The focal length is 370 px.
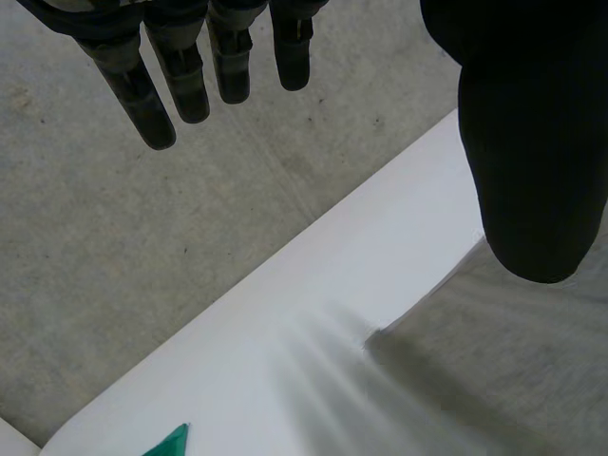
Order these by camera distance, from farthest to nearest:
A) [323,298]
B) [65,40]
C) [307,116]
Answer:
[307,116] > [65,40] > [323,298]

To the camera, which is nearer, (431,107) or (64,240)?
(64,240)

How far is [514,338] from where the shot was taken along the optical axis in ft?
0.740

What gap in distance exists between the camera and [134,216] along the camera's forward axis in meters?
0.586

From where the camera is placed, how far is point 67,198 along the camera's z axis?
552 millimetres

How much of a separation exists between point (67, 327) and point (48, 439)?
17.7 centimetres

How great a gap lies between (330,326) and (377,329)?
61mm

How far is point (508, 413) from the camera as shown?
0.190 meters

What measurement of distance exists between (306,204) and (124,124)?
1.052 feet

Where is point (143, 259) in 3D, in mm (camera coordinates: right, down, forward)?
(-259, 46, 598)

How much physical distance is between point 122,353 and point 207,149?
36.2cm

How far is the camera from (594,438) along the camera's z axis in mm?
158

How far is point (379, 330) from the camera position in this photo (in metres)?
0.313

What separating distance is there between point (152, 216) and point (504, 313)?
20.43 inches

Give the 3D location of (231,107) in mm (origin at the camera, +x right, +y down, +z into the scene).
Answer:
(-121, -204, 614)

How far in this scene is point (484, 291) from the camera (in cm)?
27.5

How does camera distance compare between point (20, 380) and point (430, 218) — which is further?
point (20, 380)

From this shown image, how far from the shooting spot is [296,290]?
1.571ft

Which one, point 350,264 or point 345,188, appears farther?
point 345,188

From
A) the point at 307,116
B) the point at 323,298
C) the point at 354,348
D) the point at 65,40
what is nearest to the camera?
the point at 354,348

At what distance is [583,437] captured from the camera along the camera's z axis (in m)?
0.161

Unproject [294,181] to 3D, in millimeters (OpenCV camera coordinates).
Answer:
(-18, -88, 666)

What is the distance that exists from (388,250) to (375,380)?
0.180m
